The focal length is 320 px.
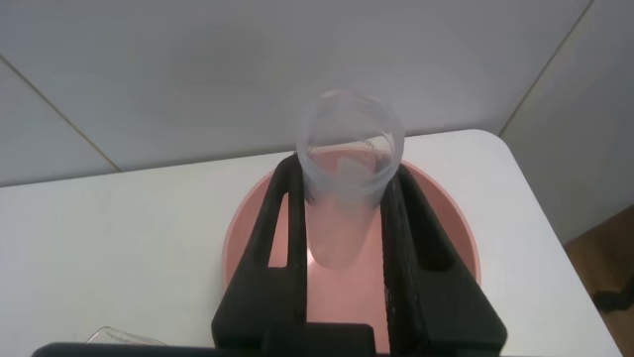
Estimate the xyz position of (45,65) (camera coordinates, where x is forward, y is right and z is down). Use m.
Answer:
(0.218, -0.185, -0.079)

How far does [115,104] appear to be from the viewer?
0.253 m

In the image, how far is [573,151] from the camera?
39.1 centimetres

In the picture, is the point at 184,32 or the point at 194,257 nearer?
the point at 184,32

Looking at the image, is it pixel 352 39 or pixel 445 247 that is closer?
pixel 445 247

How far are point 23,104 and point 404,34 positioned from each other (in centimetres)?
29.1

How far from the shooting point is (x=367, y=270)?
0.247 meters

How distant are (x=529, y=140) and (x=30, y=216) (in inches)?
20.40

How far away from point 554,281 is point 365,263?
0.479 ft

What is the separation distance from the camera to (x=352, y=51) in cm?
23.5

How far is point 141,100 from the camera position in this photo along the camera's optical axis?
0.825 feet

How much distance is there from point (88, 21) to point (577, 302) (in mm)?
384

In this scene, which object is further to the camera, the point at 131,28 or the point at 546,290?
the point at 546,290

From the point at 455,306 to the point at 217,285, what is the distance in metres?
0.223

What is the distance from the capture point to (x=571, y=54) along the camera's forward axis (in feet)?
0.847

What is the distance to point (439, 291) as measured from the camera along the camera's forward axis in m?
0.073

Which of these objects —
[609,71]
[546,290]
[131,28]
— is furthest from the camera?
[609,71]

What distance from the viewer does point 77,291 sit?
0.850 ft

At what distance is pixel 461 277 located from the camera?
7.6 cm

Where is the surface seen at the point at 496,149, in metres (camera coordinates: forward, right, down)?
(0.314, 0.178, -0.032)

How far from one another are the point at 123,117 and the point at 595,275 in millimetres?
1205

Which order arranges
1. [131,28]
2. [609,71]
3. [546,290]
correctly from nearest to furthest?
[131,28] → [546,290] → [609,71]

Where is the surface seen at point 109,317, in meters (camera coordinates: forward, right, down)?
(0.246, -0.159, 0.105)
